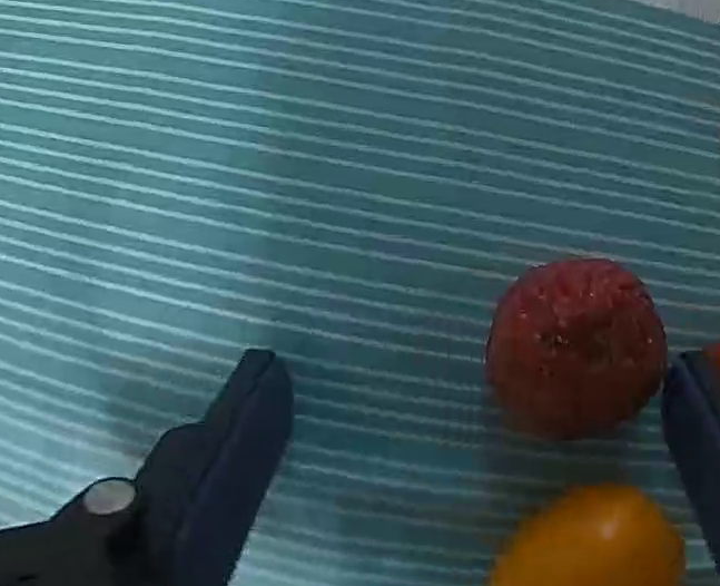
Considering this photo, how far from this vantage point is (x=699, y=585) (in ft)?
0.409

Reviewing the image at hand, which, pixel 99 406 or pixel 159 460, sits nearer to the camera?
pixel 159 460

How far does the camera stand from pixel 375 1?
5.37 inches

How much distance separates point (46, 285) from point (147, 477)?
66mm

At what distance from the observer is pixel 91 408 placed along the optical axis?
0.132 m

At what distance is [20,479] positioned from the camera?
132 millimetres

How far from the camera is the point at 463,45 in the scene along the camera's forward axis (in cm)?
13.5

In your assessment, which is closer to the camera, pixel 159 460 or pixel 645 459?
pixel 159 460

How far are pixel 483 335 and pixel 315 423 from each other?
0.037 m

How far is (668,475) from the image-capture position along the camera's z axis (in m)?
0.127

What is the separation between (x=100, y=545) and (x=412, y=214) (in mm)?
85

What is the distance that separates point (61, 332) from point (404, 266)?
0.073 meters

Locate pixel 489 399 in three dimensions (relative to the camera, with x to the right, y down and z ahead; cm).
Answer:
(2.4, 2.1, 13.0)

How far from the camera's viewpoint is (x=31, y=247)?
0.136 meters

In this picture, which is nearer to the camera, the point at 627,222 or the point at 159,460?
the point at 159,460

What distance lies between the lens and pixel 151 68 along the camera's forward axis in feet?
0.450

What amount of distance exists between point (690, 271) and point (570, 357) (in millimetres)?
45

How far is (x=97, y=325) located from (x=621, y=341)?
0.328 ft

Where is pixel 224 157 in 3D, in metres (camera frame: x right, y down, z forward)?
(-0.028, -0.027, 0.135)

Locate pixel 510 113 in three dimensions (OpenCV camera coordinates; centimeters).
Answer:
(3.0, -3.6, 13.3)

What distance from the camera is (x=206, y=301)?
0.133m
